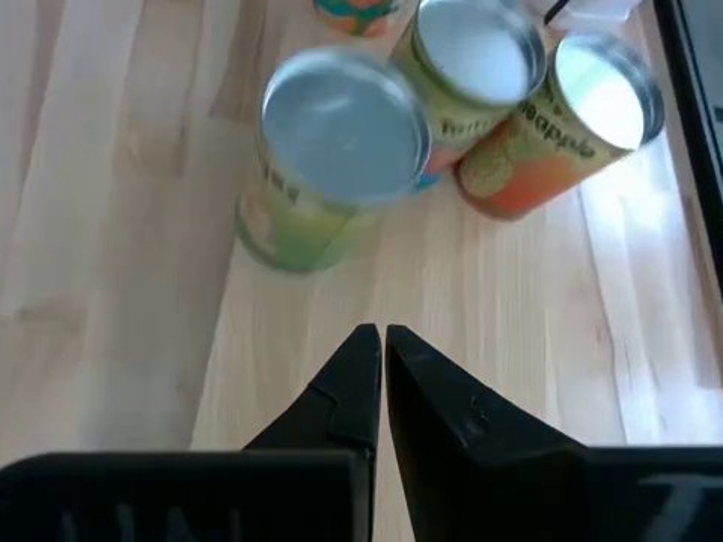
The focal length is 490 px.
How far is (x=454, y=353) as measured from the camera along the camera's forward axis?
282mm

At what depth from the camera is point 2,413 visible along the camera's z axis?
238 mm

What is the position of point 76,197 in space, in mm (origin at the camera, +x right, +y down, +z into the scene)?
(-167, -43, 279)

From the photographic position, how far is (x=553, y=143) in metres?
0.245

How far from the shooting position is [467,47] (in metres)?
0.221

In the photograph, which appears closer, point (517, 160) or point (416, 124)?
point (416, 124)

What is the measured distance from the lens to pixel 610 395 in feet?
1.188

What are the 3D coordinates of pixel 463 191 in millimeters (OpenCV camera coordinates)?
(64, -50, 312)

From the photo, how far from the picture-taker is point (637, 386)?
372mm

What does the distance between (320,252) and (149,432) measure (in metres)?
0.135

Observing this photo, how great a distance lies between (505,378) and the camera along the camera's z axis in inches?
11.33

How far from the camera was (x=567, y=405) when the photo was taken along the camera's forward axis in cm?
34.8

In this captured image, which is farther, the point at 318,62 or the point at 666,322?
the point at 666,322

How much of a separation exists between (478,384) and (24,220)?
0.932ft

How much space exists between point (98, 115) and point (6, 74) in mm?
57

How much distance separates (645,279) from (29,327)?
17.09 inches

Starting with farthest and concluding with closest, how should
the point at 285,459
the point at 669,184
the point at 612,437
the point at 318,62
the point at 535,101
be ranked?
the point at 669,184 > the point at 612,437 > the point at 535,101 > the point at 318,62 > the point at 285,459

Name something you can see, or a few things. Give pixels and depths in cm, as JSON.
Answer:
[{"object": "can", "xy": [347, 128], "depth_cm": 18.7}]
